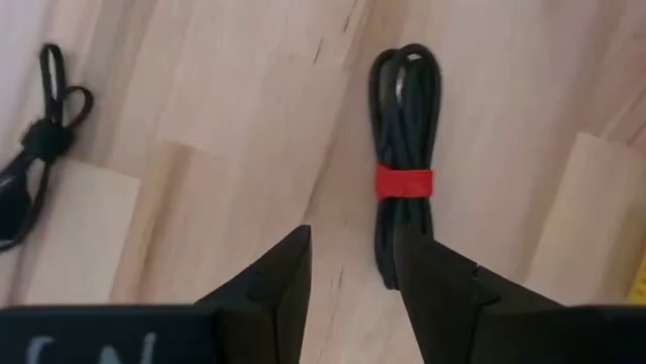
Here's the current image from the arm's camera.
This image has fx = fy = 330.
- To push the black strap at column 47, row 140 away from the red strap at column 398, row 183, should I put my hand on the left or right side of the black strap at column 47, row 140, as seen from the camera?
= right
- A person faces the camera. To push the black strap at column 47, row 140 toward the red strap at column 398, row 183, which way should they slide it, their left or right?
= left
